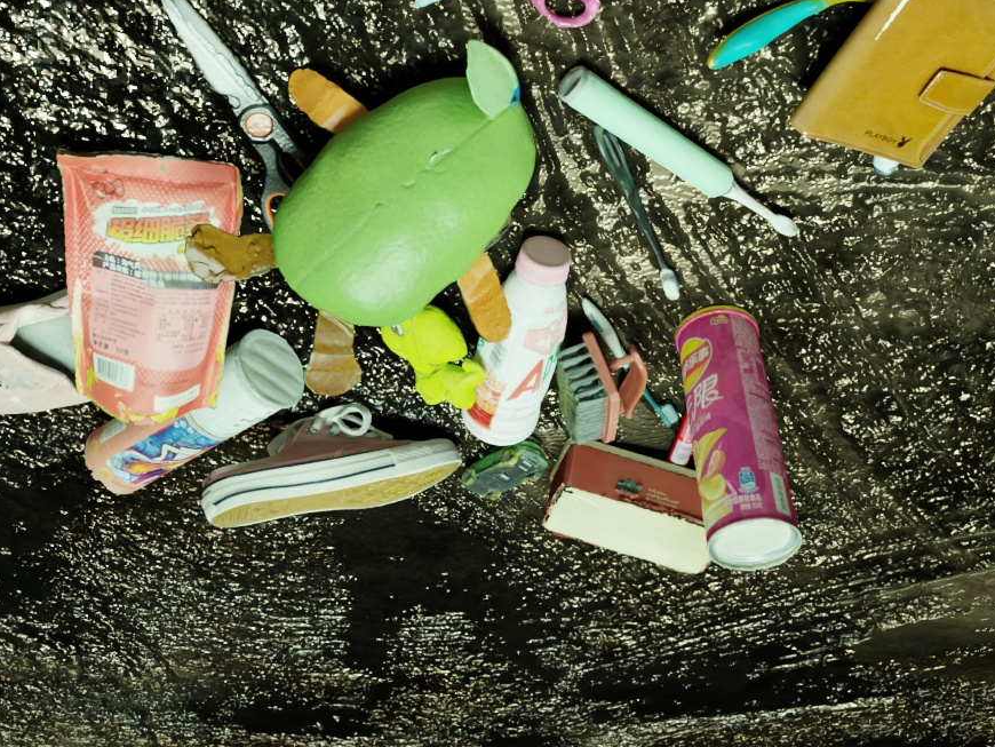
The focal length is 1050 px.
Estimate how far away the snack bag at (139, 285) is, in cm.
78.4
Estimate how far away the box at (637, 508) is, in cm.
101.1
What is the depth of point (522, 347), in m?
0.824
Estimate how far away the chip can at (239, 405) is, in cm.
91.6
